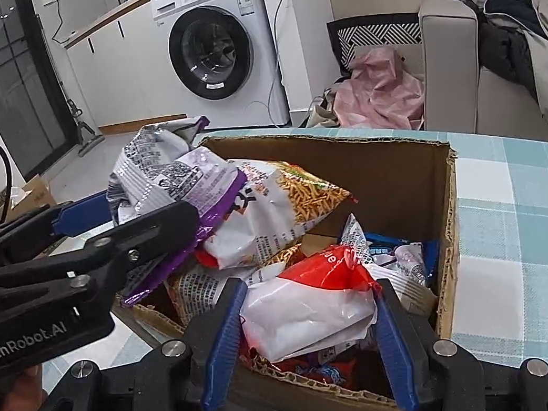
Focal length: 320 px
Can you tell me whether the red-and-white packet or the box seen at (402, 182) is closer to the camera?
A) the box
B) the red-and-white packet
B) the red-and-white packet
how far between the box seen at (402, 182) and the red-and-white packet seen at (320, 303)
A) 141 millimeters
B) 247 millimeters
A) 141 millimeters
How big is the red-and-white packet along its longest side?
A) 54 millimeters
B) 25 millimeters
A) 54 millimeters
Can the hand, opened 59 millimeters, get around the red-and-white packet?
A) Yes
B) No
A) Yes
